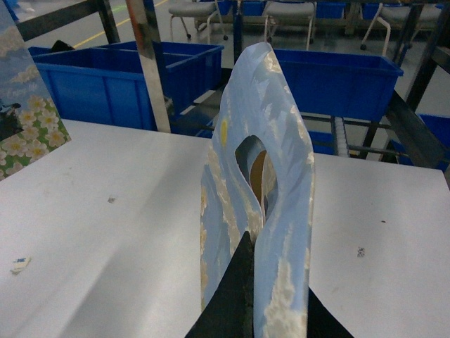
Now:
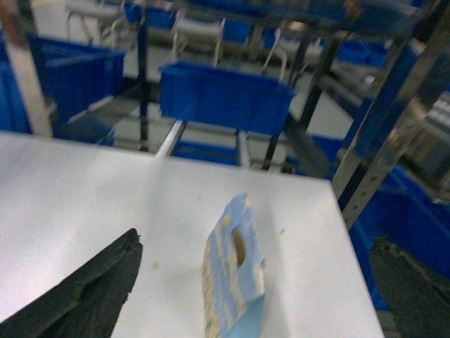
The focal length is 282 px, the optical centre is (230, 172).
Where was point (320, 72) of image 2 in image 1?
[435, 43]
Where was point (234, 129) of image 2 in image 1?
[330, 116]
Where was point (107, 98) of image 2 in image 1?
[208, 92]
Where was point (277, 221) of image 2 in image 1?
[378, 211]
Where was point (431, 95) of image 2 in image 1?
out of view
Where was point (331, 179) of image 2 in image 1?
[444, 168]
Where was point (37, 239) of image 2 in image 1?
[166, 215]
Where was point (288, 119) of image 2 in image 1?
[392, 100]
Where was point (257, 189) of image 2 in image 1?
[356, 177]
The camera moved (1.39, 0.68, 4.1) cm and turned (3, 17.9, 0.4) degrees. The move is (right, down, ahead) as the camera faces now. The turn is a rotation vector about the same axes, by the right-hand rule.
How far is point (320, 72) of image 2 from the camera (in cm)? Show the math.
Match in image 1: (435, 43)
Lens distortion: small
With the camera's turn undone = (435, 43) rotated by (-3, -17.9, -0.4) degrees = (319, 77)
Disparity in y = 77 − 72 = 5 px, too small to triangulate
Estimated depth ≈ 113.5 cm
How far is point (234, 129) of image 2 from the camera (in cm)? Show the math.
Match in image 1: (330, 116)
Lens distortion: small
With the camera's turn undone = (330, 116) rotated by (-3, -17.9, -0.4) degrees = (237, 134)
Disparity in y = 134 − 129 = 5 px, too small to triangulate
Estimated depth ≈ 102.8 cm
